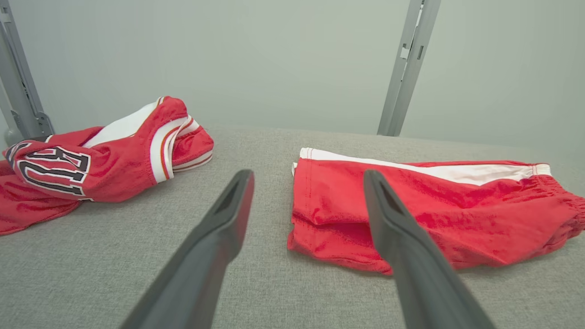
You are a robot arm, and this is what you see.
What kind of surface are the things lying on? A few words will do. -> A grey, fabric-like surface
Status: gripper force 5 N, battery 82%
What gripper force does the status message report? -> The reported gripper force is 5 N.
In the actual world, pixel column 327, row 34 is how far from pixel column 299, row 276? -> 62.8 centimetres.
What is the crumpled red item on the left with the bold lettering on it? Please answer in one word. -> Jersey
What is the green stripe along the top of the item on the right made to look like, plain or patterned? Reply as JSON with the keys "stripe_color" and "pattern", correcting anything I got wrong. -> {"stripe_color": "white", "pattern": "plain"}
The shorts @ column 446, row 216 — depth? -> 26.7 centimetres.
